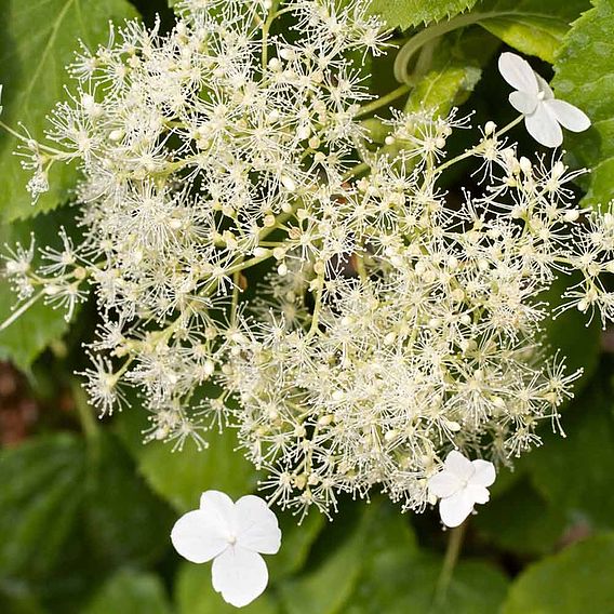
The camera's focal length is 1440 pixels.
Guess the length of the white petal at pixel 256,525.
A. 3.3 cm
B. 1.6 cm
B.
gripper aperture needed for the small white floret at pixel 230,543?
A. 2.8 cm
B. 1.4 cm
A.
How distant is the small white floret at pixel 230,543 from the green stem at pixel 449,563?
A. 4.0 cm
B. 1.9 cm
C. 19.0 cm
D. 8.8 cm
C.
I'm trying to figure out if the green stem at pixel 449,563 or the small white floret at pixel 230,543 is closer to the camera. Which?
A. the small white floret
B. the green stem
A.
